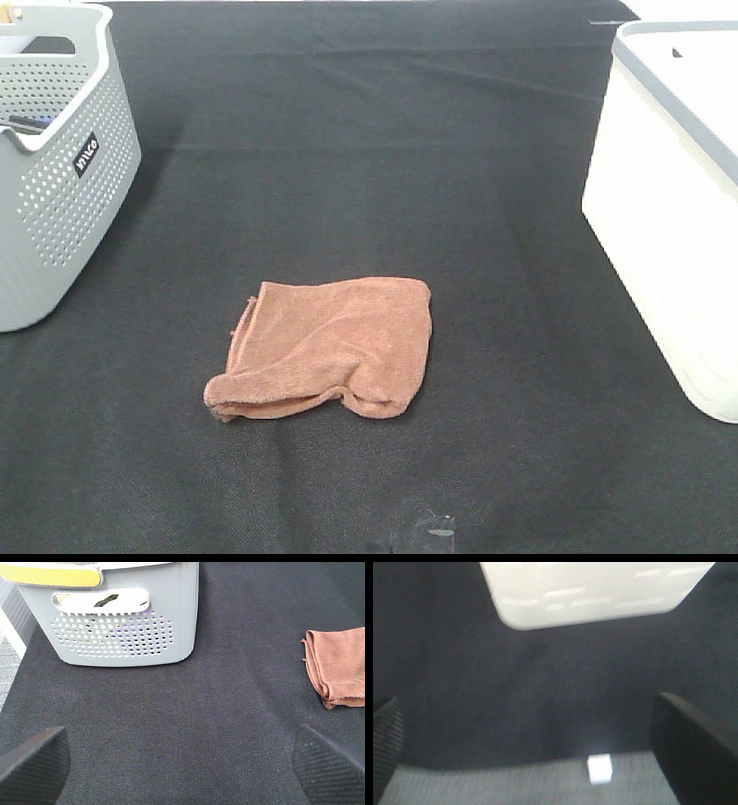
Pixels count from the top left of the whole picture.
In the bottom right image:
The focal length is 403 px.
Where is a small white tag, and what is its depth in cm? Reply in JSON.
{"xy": [599, 768], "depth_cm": 34.9}
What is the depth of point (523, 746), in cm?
35.7
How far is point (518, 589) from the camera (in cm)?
34.0
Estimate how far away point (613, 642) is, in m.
0.408
